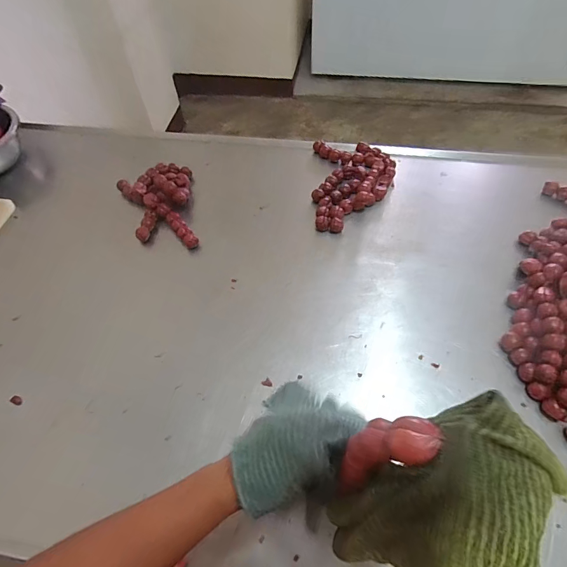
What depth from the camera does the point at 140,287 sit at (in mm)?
924

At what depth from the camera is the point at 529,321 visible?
0.744 metres

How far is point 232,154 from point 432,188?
569 millimetres

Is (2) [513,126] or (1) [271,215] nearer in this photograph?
(1) [271,215]

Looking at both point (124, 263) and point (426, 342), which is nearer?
point (426, 342)

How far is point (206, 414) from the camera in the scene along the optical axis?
0.696m

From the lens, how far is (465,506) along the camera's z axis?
0.252 m

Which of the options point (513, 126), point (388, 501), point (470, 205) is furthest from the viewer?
point (513, 126)

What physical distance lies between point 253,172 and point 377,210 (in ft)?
1.195

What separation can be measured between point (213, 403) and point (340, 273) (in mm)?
396

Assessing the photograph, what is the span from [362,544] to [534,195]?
0.971m

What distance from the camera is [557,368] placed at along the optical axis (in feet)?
2.190

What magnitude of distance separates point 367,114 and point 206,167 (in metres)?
1.864

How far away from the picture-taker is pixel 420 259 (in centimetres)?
87.5

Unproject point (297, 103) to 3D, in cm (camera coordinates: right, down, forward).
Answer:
(9.5, -125.3, 261.2)

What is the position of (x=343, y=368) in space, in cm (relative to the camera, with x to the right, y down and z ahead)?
(11.8, 16.6, 73.6)

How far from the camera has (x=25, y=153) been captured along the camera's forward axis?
3.677 feet

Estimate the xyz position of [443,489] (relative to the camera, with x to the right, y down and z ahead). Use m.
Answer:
(0.114, 0.146, 0.267)

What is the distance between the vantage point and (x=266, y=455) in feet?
1.342

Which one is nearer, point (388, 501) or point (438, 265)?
point (388, 501)

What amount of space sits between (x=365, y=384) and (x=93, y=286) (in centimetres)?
65.8

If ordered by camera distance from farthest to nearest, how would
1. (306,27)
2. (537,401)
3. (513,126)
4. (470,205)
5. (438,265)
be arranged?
(306,27) > (513,126) > (470,205) > (438,265) > (537,401)

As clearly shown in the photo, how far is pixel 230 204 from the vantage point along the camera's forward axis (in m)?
1.001
